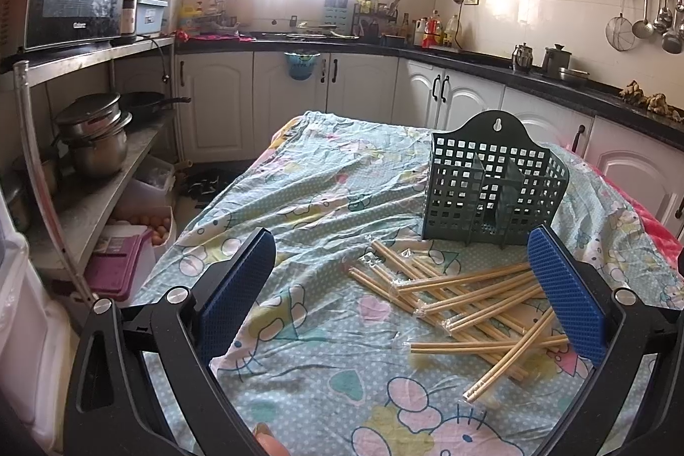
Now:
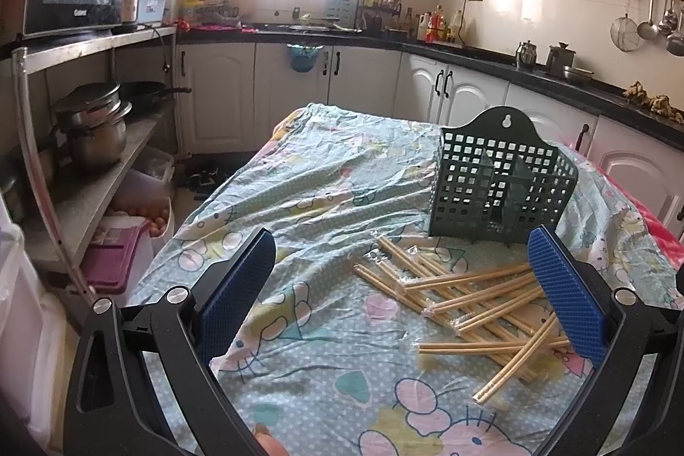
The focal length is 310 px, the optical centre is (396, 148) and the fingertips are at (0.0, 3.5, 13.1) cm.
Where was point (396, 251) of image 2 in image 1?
[390, 254]
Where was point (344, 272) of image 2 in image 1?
[339, 275]
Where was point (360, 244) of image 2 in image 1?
[355, 248]
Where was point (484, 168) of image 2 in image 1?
[476, 172]
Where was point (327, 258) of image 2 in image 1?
[322, 261]
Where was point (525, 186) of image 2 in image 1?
[517, 189]
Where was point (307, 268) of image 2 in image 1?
[303, 271]
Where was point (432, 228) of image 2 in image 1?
[426, 231]
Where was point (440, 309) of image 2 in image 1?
[432, 310]
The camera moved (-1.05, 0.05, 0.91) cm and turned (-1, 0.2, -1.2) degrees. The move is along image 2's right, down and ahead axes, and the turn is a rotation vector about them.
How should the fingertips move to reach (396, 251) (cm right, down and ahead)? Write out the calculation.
In image 1: (390, 254)
Lens distortion: small
Corrected for the turn = (390, 254) rotated by (1, -0.2, 1.2) degrees = (387, 248)
Shift in x = 387 - 396 = -9 px, too small to triangulate
Depth by eye ≈ 32.7 cm
Right of the camera ≈ 0.0 cm
Down from the camera ≈ 11.2 cm
Offset = (right, down, depth) - fingertips = (0.0, 11.2, 32.7) - (0.0, 3.5, 13.1) = (0.0, 7.7, 19.6) cm
Between the fingers? no
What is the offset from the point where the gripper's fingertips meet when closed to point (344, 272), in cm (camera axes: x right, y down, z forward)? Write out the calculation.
In image 1: (339, 275)
Lens distortion: small
Corrected for the turn = (339, 275) rotated by (1, -0.2, 1.2) degrees = (336, 268)
Shift in x = 336 - 344 = -8 px, too small to triangulate
Depth by eye ≈ 29.3 cm
Right of the camera ≈ -5.3 cm
Down from the camera ≈ 12.5 cm
Offset = (right, down, depth) - fingertips = (-5.3, 12.5, 29.3) - (0.0, 3.5, 13.1) = (-5.3, 9.0, 16.2) cm
Between the fingers? no
